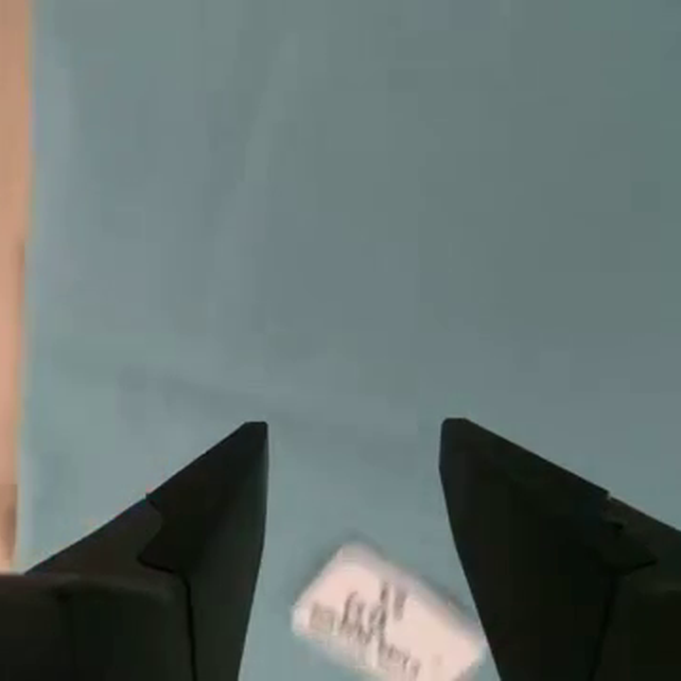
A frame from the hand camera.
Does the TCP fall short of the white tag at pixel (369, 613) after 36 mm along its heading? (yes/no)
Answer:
yes
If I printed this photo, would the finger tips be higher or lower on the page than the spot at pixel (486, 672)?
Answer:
higher
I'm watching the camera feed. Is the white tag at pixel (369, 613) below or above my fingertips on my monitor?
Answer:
below
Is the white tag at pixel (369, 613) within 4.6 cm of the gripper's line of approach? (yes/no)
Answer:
no
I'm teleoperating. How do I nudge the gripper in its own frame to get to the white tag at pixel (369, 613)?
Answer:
right by 10 mm, down by 82 mm and forward by 48 mm
